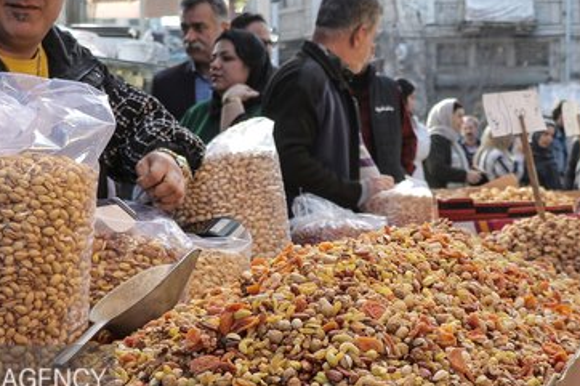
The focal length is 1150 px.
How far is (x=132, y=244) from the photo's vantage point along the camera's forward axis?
2.29 metres

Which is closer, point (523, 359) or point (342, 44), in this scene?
point (523, 359)

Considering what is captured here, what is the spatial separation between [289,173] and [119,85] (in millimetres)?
1450

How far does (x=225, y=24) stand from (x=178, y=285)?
12.3 ft

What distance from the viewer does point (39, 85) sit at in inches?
82.6

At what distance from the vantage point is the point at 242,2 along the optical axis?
76.3 feet

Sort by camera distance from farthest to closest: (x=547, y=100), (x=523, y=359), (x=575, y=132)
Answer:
1. (x=547, y=100)
2. (x=575, y=132)
3. (x=523, y=359)

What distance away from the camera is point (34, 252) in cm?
181

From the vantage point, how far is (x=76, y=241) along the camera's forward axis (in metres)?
1.90

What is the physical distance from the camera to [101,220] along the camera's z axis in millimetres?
2297

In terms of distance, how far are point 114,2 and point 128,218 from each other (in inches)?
376

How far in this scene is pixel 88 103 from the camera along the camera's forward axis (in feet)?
6.83

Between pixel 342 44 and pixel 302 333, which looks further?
pixel 342 44

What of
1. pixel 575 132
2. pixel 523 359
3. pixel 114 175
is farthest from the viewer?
pixel 575 132

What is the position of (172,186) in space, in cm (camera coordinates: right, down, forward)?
(-26, -1, 255)

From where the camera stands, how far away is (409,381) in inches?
72.7

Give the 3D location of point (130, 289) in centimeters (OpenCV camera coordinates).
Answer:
(-29, 18, 212)

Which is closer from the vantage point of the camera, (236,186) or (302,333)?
(302,333)

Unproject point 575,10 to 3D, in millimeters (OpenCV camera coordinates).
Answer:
(7717, -4932, 31402)

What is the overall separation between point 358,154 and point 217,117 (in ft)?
2.21

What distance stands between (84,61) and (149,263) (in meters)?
0.61

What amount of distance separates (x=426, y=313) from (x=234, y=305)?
0.40 m

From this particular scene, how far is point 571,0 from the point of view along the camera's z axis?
31.2 meters
